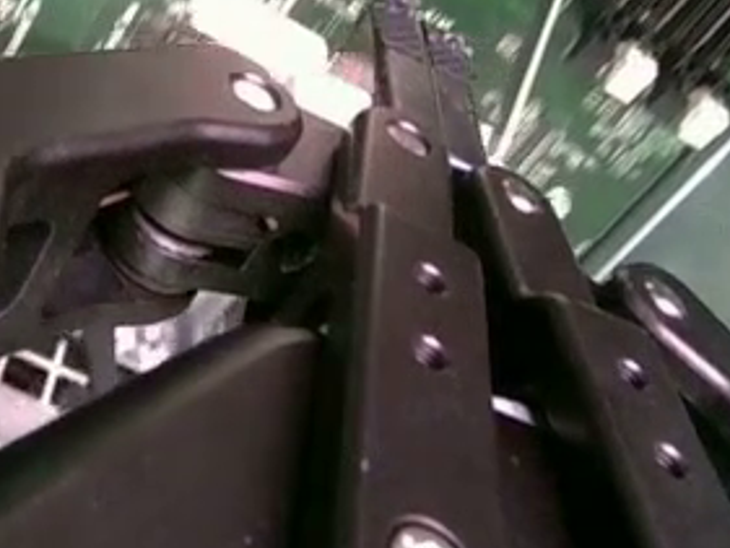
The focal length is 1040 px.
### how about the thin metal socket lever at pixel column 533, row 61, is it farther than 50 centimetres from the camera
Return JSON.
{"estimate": false}

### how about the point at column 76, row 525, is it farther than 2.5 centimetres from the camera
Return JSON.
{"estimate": true}

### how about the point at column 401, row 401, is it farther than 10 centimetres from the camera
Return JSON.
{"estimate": false}

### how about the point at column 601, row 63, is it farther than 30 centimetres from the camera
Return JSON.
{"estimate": false}

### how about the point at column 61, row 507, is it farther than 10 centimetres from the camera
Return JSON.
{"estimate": false}

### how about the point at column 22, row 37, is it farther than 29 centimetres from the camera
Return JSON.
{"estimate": false}

